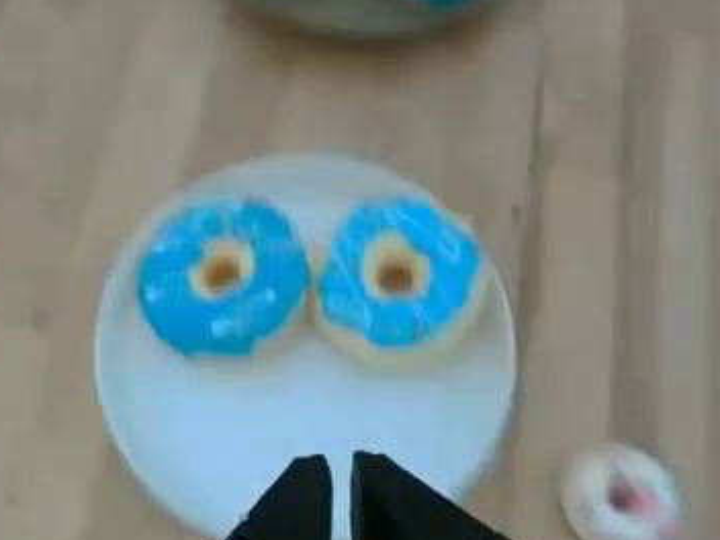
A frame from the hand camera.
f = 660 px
In the camera image, is it false that the tiny blue donut at (221, 268) isn't on the small white donut at (622, 491)'s left? yes
Which has fewer pixel columns between it and the image's left edge: the small white donut at (622, 491) or the tiny blue donut at (221, 268)? the tiny blue donut
Discarding the one that sits lower in the picture, which of the small white donut at (622, 491) or the tiny blue donut at (221, 268) is kept? the tiny blue donut
